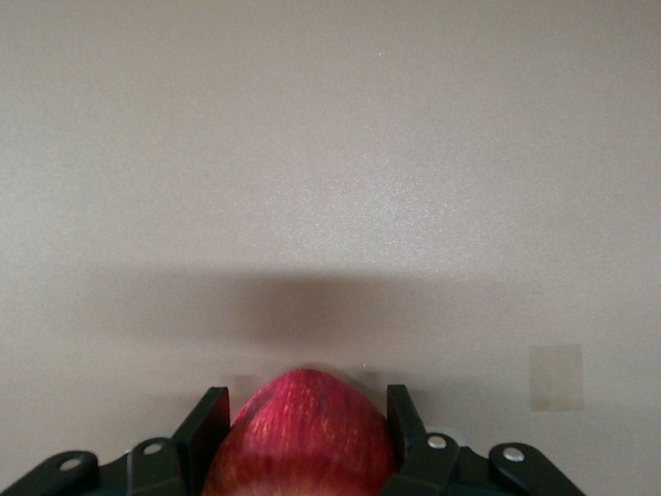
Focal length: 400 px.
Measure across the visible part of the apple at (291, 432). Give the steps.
Physical span ≈ 5.1 cm
Edge pixels: (229, 432), (388, 432)
Span in the image = 388 − 229 = 159 px
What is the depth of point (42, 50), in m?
0.18
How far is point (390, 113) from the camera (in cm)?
17.6
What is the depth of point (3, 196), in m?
0.18
